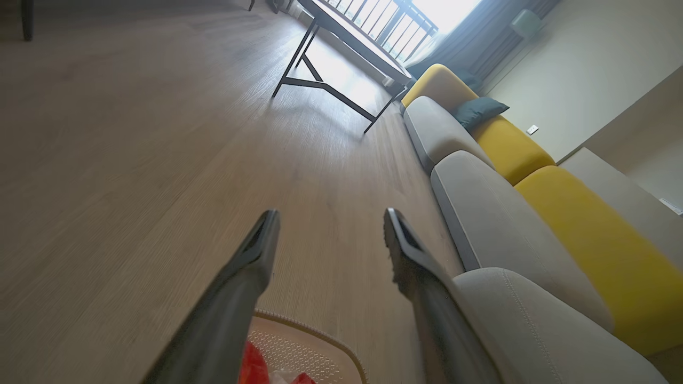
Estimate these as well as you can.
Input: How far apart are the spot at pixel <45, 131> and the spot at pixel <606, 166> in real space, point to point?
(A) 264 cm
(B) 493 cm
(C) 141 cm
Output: (A)
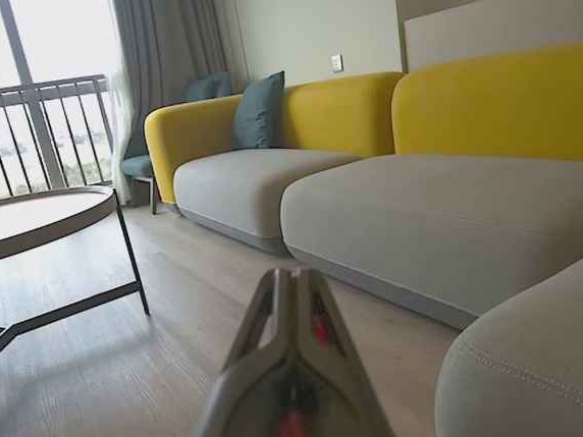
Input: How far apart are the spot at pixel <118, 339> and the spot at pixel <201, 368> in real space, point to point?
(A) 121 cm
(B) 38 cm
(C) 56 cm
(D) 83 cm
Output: (B)
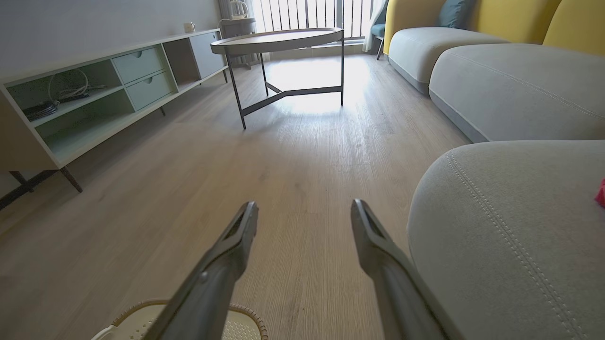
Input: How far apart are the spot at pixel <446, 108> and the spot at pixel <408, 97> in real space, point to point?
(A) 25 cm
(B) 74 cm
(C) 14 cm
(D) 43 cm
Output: (D)
